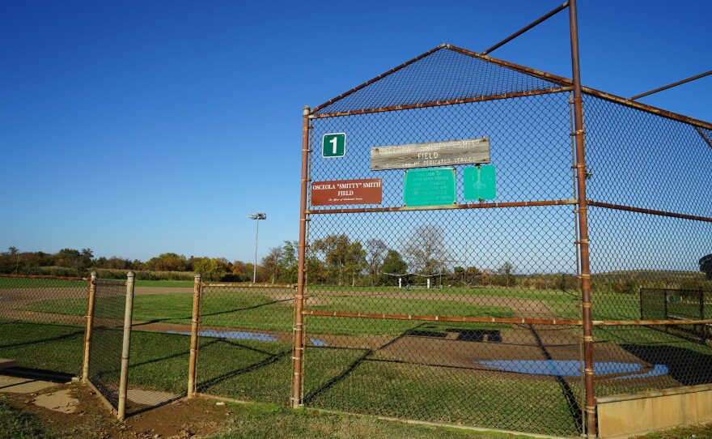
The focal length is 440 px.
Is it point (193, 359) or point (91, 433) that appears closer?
point (91, 433)

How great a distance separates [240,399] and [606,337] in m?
11.1

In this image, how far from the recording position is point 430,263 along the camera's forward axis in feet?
21.4

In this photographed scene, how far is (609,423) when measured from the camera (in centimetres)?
464

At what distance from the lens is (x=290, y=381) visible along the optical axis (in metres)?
6.98

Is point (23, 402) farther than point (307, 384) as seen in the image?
No

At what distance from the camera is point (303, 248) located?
5719mm

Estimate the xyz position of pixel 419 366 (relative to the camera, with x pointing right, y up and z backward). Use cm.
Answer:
(122, -282, -849)

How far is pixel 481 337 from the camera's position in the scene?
13266mm

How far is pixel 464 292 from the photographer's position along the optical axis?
307 inches

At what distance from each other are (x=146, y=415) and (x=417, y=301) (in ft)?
83.3

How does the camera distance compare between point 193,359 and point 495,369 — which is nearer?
point 193,359

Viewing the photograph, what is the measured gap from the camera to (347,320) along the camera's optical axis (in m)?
16.5

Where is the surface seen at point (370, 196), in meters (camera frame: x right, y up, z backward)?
(0.19, 0.30, -5.66)

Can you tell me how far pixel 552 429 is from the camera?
4941mm

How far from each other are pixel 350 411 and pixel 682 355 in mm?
7892

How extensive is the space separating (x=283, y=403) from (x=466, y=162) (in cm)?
385

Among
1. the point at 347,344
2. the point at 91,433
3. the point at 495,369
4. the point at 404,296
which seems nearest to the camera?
the point at 91,433

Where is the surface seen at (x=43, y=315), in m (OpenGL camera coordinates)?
(-10.76, -3.30, -15.21)

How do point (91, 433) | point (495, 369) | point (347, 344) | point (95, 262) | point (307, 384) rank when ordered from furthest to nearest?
1. point (95, 262)
2. point (347, 344)
3. point (495, 369)
4. point (307, 384)
5. point (91, 433)

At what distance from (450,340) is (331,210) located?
801 centimetres

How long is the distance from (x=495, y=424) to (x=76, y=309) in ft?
57.5

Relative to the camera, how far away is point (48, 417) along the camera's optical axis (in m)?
5.07
